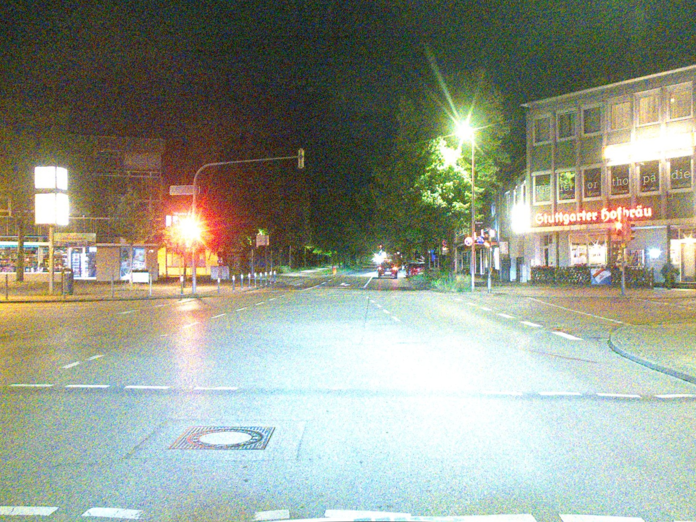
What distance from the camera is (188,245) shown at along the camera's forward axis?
133 ft

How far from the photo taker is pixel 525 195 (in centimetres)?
4278

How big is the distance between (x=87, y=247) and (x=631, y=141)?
1516 inches

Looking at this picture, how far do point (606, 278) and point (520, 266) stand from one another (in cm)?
1195

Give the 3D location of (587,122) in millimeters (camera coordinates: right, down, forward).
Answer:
(13110, -7208, 37994)

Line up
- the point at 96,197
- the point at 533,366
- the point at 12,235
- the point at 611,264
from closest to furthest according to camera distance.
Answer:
the point at 533,366, the point at 611,264, the point at 96,197, the point at 12,235

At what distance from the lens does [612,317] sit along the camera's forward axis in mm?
19637

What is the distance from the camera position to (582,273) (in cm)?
3776

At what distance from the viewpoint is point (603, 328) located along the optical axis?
1644 centimetres

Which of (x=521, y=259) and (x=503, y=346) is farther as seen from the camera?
(x=521, y=259)

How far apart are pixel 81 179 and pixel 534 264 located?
30.3 meters

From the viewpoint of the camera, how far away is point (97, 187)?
51743 millimetres

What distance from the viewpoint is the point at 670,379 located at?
920 cm

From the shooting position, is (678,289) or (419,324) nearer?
(419,324)

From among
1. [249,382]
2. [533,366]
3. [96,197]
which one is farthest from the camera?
[96,197]

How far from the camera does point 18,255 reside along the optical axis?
51.2 metres

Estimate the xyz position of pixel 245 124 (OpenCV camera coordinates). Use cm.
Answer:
(-886, -1122, 6102)

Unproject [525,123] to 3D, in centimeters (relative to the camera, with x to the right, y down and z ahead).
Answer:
(1033, -762, 4040)

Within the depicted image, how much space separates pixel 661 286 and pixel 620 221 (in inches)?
296

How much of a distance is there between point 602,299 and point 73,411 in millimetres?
24946

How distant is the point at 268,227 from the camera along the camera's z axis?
60.0 m

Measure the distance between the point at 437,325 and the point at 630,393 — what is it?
29.6 feet

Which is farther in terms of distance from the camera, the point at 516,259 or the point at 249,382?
the point at 516,259
